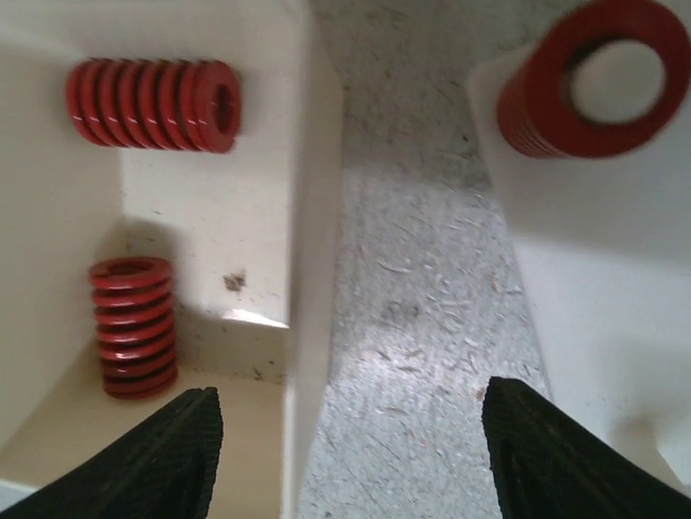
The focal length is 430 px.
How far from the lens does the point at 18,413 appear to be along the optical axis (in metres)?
0.148

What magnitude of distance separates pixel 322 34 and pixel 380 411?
0.494ft

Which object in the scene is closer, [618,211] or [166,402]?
[618,211]

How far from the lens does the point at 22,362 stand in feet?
0.478

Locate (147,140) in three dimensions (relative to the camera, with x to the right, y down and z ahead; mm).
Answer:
(-68, -41, 145)

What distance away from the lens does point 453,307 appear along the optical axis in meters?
0.168

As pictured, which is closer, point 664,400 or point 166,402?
point 664,400

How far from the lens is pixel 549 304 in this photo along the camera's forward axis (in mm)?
147

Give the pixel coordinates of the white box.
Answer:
(309, 214)

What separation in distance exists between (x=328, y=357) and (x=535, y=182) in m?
0.101

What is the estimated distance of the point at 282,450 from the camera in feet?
0.511

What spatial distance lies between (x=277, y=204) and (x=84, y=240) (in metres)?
0.076

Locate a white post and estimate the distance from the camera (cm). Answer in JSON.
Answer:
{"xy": [617, 71], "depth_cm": 7.8}

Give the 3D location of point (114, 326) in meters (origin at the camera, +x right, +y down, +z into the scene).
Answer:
(-0.090, 0.026, 0.166)

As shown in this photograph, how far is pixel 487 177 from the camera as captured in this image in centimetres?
15.3

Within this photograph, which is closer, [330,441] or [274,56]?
[274,56]

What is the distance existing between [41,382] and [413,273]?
14.4 cm

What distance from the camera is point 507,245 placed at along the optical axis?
6.23 inches

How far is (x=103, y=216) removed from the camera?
17.2 centimetres
